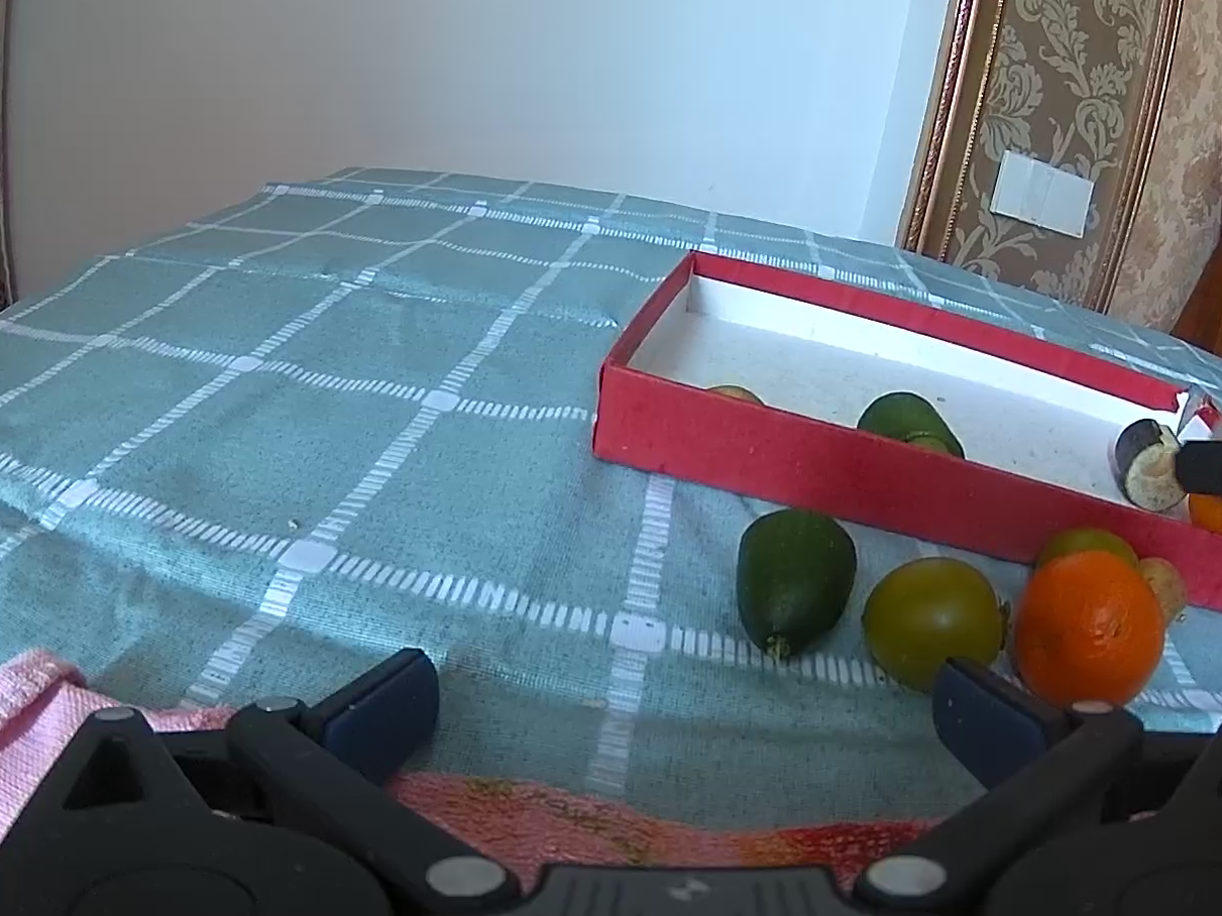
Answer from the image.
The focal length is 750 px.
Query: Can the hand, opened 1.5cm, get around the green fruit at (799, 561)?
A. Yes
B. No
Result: B
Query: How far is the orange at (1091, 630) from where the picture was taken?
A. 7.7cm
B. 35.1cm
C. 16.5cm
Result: C
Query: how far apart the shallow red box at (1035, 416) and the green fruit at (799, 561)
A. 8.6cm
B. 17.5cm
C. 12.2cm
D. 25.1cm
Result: D
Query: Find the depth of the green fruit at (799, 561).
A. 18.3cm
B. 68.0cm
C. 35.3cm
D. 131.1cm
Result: A
